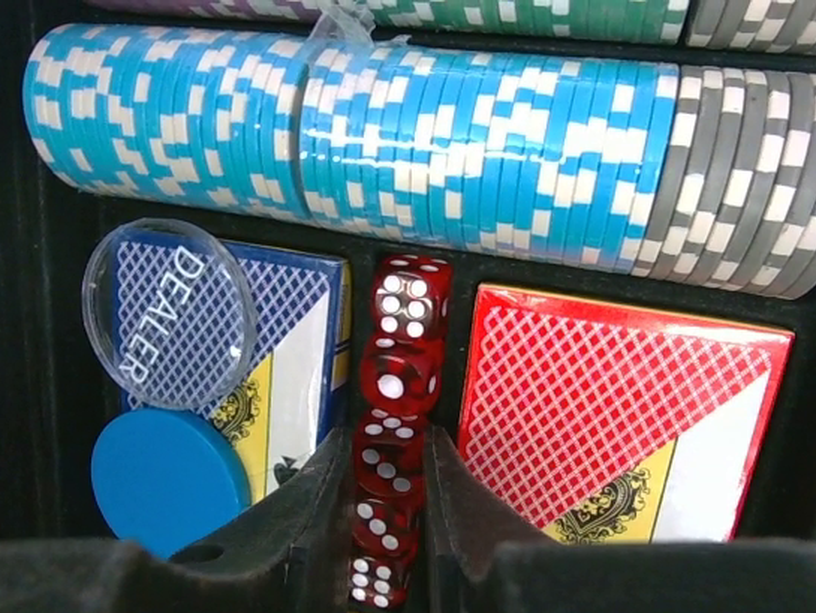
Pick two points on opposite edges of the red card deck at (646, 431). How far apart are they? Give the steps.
Actual span ≈ 6.4 cm
Endpoints: (463, 403), (760, 449)
Span in the image = √((760 - 463)² + (449 - 403)²) = 301 px
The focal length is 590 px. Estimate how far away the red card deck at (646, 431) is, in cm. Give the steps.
Depth = focal length · actual span / span in the image = 590 · 6.4 / 301 = 12.5 cm
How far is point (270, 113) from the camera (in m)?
0.115
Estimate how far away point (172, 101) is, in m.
0.120
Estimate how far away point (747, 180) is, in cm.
9.6
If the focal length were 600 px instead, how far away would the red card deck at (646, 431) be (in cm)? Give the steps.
Depth = focal length · actual span / span in the image = 600 · 6.4 / 301 = 12.8 cm
